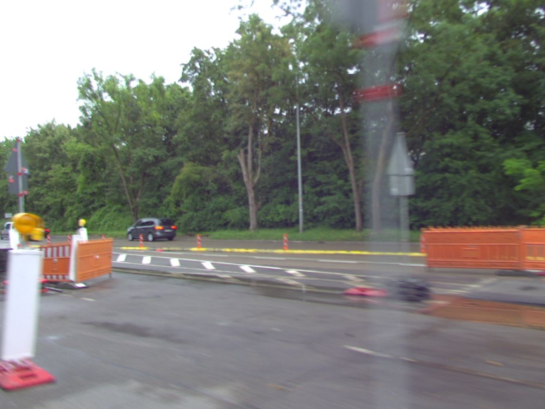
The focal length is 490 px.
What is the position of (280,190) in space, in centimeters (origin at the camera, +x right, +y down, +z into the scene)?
(59, -95, 3478)

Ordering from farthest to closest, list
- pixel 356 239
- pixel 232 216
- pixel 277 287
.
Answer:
pixel 232 216
pixel 356 239
pixel 277 287

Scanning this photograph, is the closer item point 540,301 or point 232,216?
point 540,301

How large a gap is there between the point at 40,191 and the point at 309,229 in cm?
4396

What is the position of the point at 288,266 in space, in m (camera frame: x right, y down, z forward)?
(0.49, 1.85, 14.87)

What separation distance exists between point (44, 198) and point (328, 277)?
58716mm

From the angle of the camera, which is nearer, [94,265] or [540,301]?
[540,301]

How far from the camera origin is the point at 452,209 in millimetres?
23730

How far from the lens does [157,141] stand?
43.1m

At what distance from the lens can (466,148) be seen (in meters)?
24.1

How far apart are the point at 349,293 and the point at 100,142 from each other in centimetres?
4476

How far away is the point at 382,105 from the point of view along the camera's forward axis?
210cm

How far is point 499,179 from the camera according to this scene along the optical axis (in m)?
24.3

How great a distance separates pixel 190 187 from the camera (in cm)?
4142

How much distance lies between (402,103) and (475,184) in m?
22.6

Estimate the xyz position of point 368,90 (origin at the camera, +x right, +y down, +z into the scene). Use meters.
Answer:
(0.41, -0.47, 2.12)

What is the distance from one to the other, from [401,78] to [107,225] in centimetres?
4995

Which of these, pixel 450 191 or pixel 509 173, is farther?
pixel 450 191

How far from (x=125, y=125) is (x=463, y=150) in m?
30.3

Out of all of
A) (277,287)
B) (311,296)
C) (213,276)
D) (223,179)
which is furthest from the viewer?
(223,179)

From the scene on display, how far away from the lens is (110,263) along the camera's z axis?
1386cm

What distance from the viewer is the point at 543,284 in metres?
9.58

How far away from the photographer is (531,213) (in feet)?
74.6
